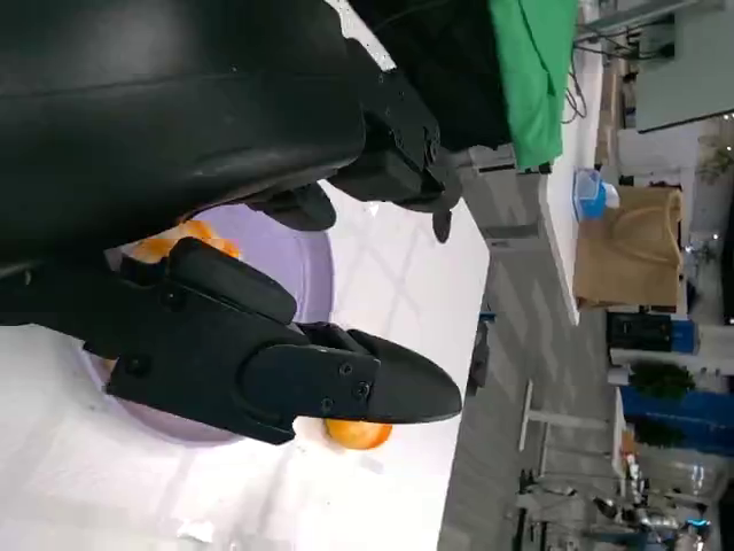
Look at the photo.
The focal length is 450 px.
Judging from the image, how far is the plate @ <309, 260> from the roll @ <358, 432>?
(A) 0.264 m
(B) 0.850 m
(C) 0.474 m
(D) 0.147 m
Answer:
D
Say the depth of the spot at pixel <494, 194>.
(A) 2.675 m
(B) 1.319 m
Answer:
A
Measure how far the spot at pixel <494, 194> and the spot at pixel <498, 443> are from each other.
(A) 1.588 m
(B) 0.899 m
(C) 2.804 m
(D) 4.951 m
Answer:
A
